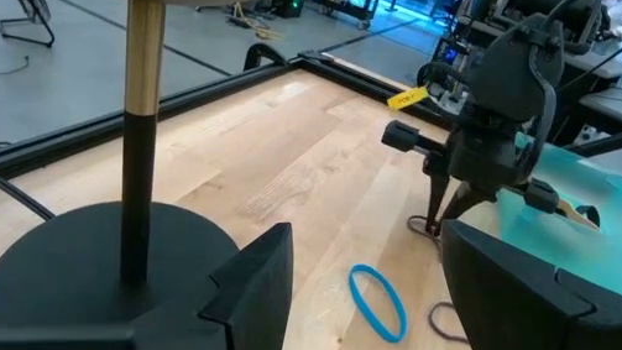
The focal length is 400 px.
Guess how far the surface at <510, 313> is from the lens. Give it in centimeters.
Depth: 7.2 centimeters.

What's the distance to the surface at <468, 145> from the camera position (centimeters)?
It's roughly 35.6 centimeters from the lens.

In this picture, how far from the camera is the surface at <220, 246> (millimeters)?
301 millimeters or so.

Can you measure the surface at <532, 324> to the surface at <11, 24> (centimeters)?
Approximately 348.2 centimeters.

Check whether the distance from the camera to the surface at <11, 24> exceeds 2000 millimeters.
Yes

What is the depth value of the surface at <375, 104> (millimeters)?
Roughly 738 millimeters from the viewpoint.

